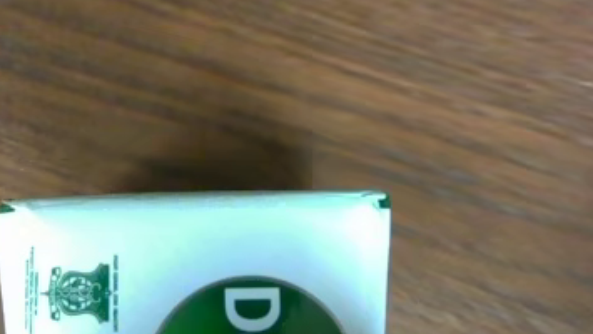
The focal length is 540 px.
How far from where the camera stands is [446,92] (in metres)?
0.12

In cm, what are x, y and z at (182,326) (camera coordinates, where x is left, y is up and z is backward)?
(1.5, -2.1, -6.9)

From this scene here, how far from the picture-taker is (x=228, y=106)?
0.11 metres

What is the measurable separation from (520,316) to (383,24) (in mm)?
64

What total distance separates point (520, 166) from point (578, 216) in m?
0.01

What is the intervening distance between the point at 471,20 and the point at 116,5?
0.231 ft

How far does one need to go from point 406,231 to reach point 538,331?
3.3 centimetres

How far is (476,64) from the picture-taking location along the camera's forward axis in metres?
0.12

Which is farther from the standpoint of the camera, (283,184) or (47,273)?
(283,184)

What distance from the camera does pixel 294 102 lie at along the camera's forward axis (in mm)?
109

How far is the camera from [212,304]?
7.0 cm

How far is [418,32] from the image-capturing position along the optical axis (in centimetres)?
11.5

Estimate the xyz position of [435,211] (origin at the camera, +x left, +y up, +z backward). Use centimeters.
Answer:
(-2.7, -0.9, -11.2)

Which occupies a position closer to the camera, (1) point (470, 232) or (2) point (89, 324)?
(2) point (89, 324)

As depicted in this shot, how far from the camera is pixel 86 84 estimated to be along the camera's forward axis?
0.10 m

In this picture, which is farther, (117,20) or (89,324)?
(117,20)

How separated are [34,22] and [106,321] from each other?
66mm

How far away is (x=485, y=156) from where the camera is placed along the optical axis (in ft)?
0.38

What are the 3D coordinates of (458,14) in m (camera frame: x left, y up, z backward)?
(-0.031, 0.030, -0.117)

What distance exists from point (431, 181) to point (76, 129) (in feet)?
0.23

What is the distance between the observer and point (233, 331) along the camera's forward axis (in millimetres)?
70
